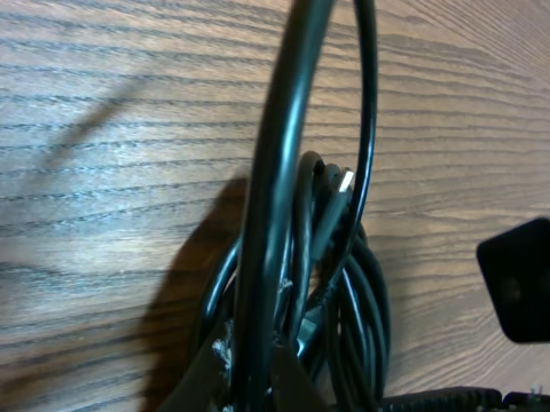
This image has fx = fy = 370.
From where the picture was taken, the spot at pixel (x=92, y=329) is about 4.0 inches away.
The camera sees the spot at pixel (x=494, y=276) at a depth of 6.1 inches.
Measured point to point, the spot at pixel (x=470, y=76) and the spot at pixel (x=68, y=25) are 10.5 inches apart.
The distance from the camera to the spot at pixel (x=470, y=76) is 10.7 inches.
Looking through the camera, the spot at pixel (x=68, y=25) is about 4.0 inches away.
